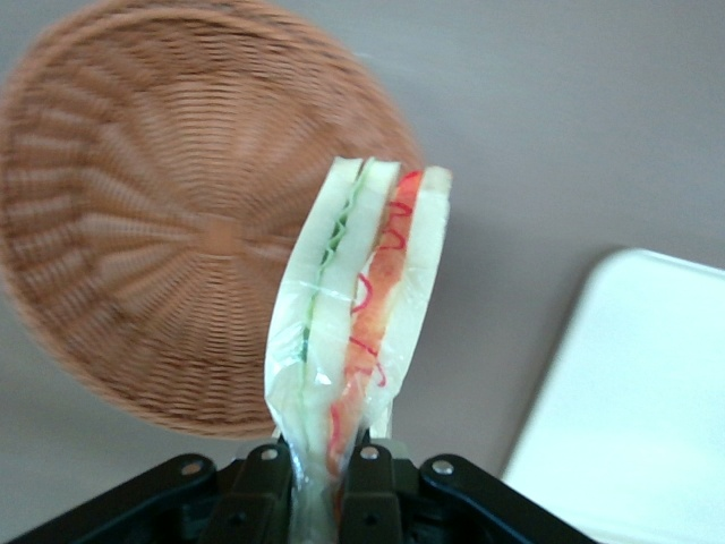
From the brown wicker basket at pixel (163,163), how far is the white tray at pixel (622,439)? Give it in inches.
About 17.1 in
